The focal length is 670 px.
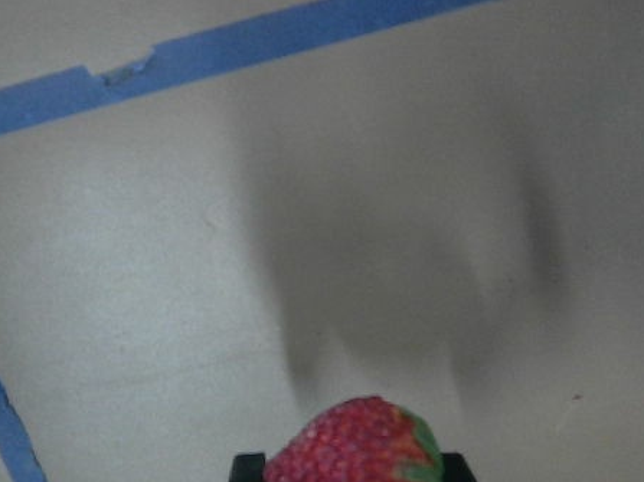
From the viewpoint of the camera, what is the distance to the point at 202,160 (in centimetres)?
15.9

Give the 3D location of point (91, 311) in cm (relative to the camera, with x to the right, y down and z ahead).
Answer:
(-5.9, 1.8, 17.0)

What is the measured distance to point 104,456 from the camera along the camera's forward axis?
183mm

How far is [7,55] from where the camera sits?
0.494 feet

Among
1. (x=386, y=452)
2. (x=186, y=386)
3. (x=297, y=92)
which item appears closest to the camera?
(x=386, y=452)

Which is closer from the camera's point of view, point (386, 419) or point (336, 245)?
point (386, 419)

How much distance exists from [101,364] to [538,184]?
12.0 centimetres

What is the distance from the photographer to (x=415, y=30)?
0.498 ft

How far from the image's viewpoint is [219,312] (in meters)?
0.17

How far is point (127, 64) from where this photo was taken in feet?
0.50

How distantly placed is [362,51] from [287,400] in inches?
3.62

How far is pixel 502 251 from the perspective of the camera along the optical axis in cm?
16.8

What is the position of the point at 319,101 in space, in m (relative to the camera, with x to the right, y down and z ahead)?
(-0.001, -0.032, 0.156)

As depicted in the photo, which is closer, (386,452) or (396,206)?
(386,452)

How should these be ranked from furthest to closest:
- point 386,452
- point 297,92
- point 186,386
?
point 186,386, point 297,92, point 386,452

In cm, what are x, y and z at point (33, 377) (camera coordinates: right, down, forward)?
(-7.7, 3.7, 17.5)

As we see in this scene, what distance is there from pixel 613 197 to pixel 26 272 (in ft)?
0.48

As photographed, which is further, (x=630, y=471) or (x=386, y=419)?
(x=630, y=471)

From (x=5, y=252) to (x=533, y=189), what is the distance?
0.13m

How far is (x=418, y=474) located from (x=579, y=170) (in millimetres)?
81

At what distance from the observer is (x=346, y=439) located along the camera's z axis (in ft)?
0.45

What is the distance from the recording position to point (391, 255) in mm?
167

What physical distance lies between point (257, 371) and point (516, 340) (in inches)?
2.69
